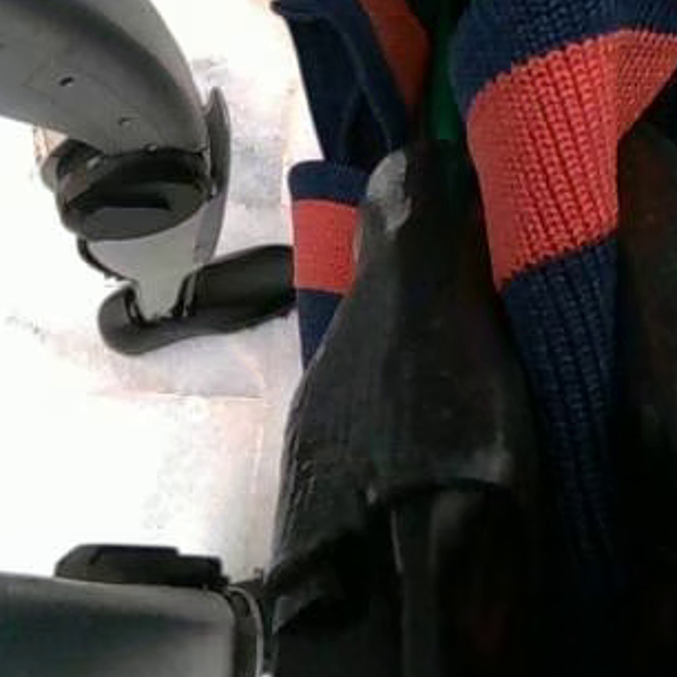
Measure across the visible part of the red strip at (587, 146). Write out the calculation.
True span: about 1.1 cm
Endpoints: (546, 57), (616, 207)
Span in pixels = sqrt((616 - 546)^2 + (207 - 57)^2) = 166 px
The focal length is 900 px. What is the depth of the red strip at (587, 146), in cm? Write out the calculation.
Distance from the camera = focal length * true span / span in pixels = 900 * 1.1 / 166 = 6.0 cm
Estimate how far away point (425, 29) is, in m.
0.087
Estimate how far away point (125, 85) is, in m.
0.397
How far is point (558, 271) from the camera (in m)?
0.059
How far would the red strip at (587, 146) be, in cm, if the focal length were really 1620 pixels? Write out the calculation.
Distance from the camera = focal length * true span / span in pixels = 1620 * 1.1 / 166 = 10.7 cm
